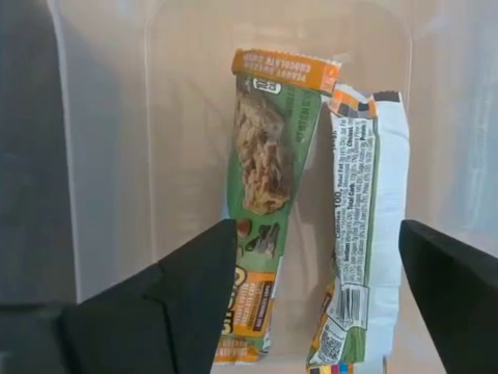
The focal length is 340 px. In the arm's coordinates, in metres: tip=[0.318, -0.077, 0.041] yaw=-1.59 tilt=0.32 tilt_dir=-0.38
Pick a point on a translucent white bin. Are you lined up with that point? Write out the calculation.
Translucent white bin: pixel (436, 50)
Where the gripper would land: (294, 220)
Gap right in the picture ≈ 0.066 m
Gap up in the picture ≈ 0.079 m
Picture right, in the arm's axes = (cos(yaw), sin(yaw)) = (cos(-1.59), sin(-1.59)) = (-0.019, -1.000)
Picture up, in the arm's axes = (-sin(yaw), cos(yaw)) = (1.000, -0.019)
Move = gap right · picture right + gap up · picture up = 0.066 · (-0.019, -1.000) + 0.079 · (1.000, -0.019) = (0.078, -0.068) m
Target = tip + move = (0.318, -0.077) + (0.078, -0.068) = (0.396, -0.145) m
Distance to move = √(0.078² + (-0.068)²) = 0.103 m
Lined up (within 0.02 m)? 0.103 ≥ 0.02, so no
